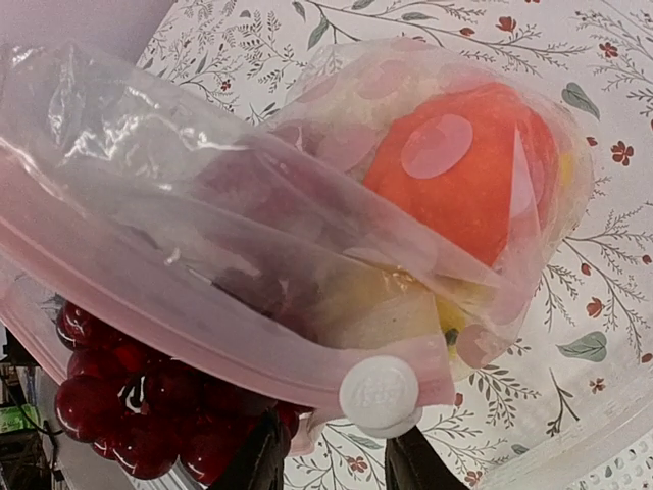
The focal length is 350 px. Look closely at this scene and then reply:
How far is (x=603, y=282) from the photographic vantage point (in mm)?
164

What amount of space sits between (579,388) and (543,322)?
51 millimetres

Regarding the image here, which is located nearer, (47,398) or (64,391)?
(64,391)

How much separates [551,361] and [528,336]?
2.3 centimetres

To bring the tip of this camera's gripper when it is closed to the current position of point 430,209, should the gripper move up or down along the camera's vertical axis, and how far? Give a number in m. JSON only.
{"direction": "up", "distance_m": 0.062}

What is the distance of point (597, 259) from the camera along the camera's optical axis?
168 mm

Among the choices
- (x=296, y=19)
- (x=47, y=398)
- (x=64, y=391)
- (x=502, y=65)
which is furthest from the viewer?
(x=47, y=398)

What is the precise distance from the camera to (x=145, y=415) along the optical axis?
8.8 centimetres

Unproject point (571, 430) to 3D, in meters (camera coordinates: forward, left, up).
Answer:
(0.160, -0.154, -0.118)

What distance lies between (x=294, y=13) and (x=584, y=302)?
1.162 feet

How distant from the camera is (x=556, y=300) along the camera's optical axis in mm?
178

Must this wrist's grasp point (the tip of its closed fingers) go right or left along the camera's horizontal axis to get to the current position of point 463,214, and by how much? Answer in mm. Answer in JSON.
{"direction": "right", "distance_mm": 38}

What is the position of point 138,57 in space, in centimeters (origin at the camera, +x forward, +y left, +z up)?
(48.5, 33.1, 32.3)

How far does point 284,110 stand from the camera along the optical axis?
0.28 m

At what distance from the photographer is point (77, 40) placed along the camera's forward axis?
38.8 centimetres

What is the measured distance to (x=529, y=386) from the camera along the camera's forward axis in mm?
179

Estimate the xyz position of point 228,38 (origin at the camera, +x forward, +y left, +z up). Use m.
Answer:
(0.345, 0.116, 0.238)

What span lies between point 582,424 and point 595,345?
52 millimetres

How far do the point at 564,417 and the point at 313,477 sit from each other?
0.644 feet

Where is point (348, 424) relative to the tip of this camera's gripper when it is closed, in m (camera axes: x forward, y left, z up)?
(0.140, -0.014, -0.081)

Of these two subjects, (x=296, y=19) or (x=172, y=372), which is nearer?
(x=172, y=372)

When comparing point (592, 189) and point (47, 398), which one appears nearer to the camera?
point (592, 189)

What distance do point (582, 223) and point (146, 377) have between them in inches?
9.22

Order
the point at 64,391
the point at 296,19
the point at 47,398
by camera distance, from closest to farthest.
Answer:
the point at 64,391 → the point at 296,19 → the point at 47,398

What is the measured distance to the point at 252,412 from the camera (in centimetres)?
9.6

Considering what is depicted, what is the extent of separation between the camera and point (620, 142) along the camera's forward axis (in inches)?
6.40

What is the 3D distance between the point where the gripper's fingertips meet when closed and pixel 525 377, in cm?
15.4
